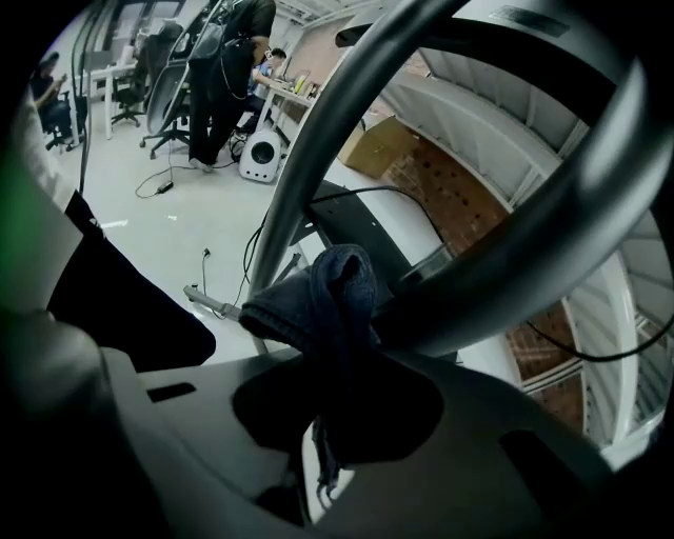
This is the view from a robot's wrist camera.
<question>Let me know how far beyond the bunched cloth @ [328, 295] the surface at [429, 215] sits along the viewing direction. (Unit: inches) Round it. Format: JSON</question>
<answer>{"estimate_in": 34}</answer>
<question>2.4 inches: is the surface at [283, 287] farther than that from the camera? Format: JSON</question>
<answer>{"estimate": true}</answer>
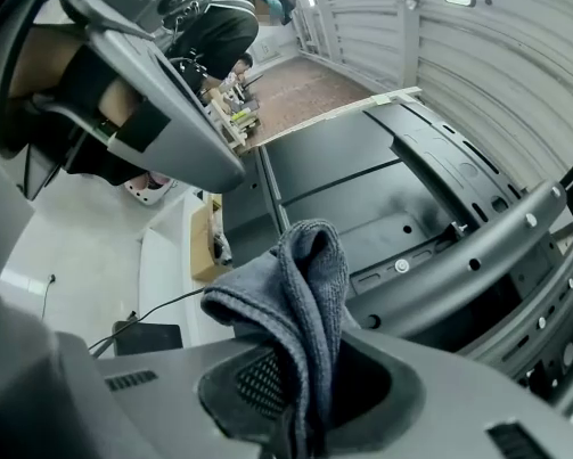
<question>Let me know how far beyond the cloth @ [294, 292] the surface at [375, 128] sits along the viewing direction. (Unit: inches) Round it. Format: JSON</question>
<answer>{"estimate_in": 12}</answer>
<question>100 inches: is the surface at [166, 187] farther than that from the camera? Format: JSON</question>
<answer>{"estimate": false}</answer>
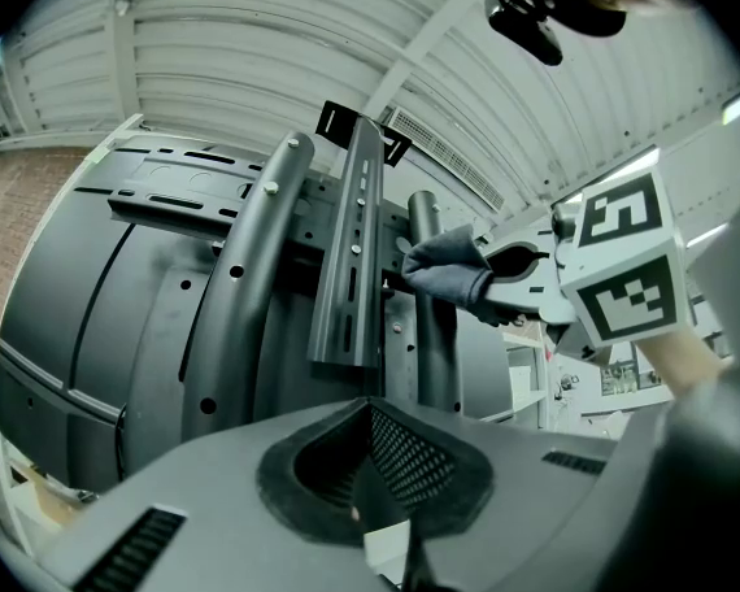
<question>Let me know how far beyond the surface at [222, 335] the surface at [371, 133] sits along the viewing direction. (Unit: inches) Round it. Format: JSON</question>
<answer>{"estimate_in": 11}</answer>
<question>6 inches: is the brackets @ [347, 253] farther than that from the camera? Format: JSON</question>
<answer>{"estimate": true}</answer>
